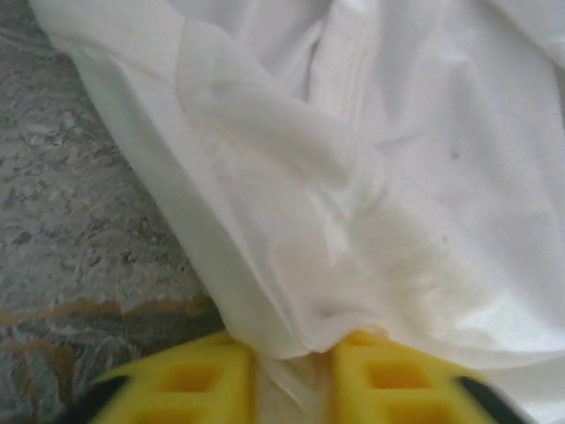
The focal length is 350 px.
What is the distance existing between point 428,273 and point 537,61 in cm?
12.1

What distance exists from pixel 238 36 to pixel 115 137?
0.140 feet

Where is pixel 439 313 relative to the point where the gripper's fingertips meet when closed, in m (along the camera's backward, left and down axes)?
(-0.012, -0.045, -0.004)

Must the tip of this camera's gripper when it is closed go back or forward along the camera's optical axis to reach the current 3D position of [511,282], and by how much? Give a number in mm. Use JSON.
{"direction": "forward", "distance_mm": 31}

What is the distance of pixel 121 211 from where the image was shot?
0.084 meters

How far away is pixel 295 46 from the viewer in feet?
0.328

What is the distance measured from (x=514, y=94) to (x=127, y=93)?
0.501ft

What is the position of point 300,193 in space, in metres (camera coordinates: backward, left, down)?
(-0.091, -0.004, -0.005)

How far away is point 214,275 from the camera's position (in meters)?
0.077

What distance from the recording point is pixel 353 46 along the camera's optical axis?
108 mm

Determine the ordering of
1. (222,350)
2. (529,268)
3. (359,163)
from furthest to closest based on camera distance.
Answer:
(529,268)
(359,163)
(222,350)

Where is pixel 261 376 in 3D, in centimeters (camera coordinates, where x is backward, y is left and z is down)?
(-7.7, 0.6, 3.7)

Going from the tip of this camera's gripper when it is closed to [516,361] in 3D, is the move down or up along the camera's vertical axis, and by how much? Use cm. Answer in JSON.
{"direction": "down", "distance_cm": 1.8}

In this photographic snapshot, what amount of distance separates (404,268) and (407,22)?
0.274 feet

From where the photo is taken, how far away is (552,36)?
152 millimetres

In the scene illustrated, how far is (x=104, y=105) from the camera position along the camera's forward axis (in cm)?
8.0

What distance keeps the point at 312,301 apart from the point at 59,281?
58 millimetres

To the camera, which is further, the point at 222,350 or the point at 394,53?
the point at 394,53

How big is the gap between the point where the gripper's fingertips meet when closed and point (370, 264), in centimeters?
3.1

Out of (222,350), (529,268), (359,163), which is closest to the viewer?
(222,350)

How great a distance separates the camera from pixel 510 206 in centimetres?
13.2

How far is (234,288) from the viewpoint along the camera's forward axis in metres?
0.076

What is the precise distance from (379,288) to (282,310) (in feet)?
0.118

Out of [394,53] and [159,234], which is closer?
[159,234]

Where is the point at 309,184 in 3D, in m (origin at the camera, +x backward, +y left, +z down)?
(-0.092, -0.006, -0.008)

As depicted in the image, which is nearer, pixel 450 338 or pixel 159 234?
pixel 159 234

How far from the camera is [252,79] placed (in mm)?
88
